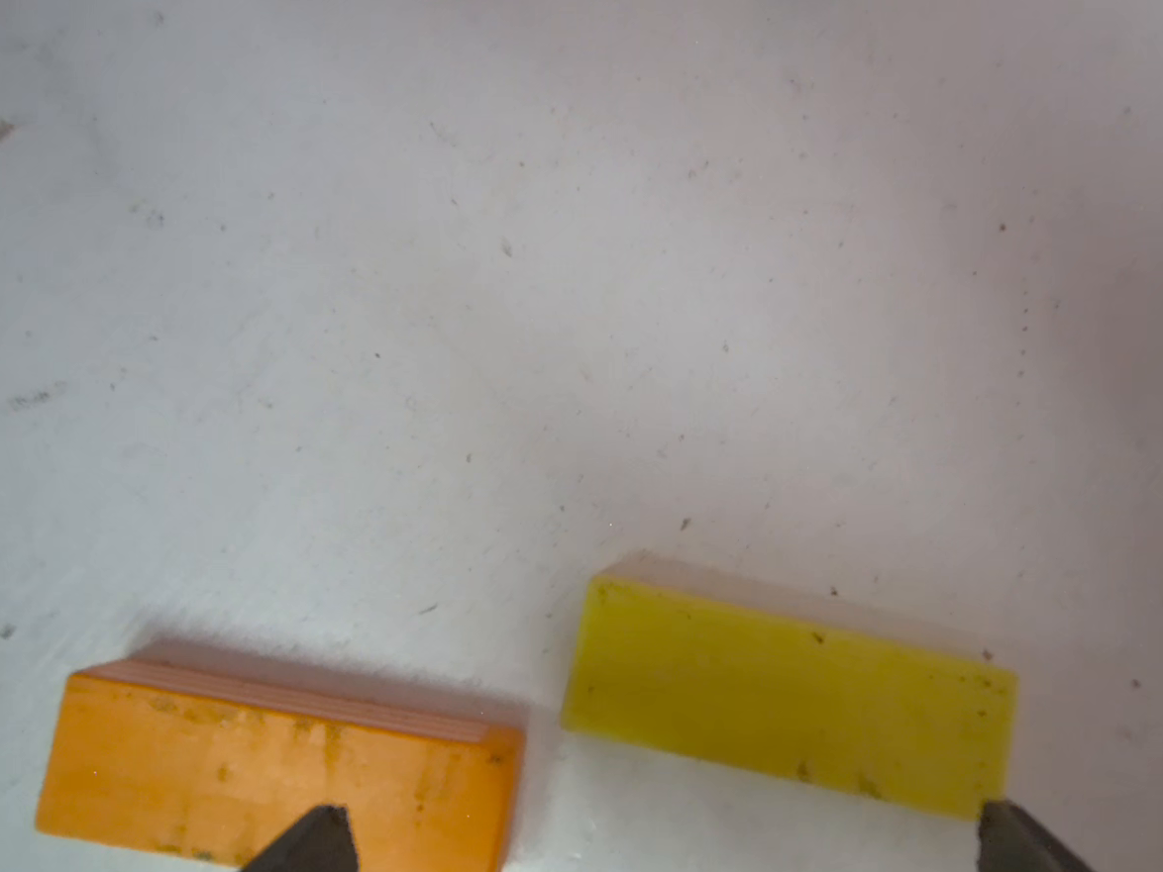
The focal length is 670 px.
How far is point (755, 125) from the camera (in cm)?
16.0
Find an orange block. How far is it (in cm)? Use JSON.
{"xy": [276, 776], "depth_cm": 12.7}
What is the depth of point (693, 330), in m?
0.154
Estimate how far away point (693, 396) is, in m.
0.153
